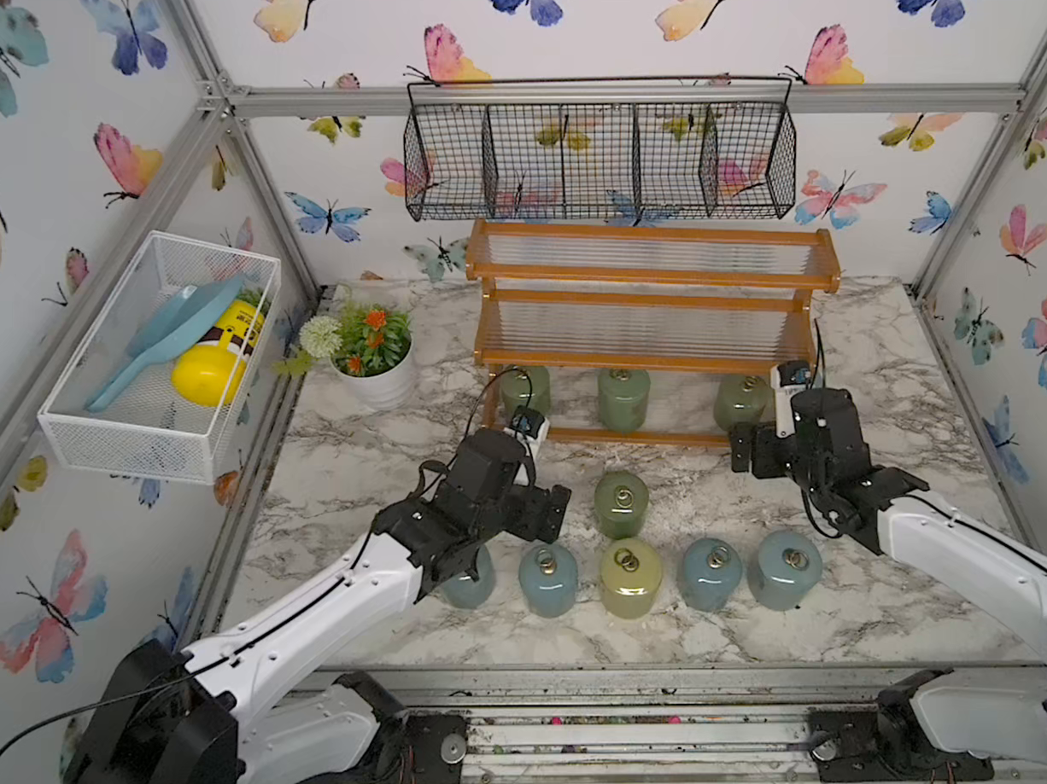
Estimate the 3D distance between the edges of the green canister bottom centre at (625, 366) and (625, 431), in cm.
10.9
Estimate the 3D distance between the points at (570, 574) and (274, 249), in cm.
77.4
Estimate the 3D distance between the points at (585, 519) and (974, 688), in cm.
50.7
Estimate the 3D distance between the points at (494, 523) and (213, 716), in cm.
31.1
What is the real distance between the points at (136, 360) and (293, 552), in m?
0.362
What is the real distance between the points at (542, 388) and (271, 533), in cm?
44.4
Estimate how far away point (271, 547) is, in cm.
91.8
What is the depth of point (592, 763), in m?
0.747
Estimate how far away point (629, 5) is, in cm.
87.7
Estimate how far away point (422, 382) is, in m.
1.099
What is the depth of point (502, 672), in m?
0.829
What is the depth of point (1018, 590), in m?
0.482
